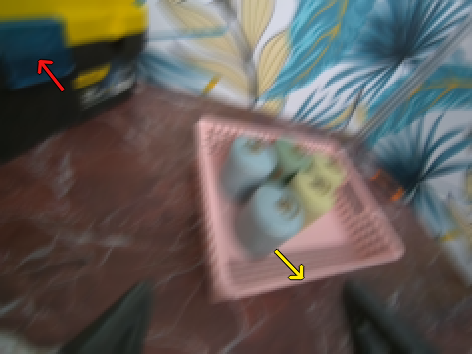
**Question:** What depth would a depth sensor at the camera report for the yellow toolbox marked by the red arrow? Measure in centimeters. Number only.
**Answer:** 21.6

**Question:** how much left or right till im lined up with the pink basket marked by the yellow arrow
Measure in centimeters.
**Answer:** 6.6 right

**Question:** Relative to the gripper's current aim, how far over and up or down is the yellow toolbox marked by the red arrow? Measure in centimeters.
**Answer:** 22.5 left and 9.5 up

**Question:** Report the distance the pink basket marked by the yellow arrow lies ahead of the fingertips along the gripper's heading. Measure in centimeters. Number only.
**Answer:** 9.9

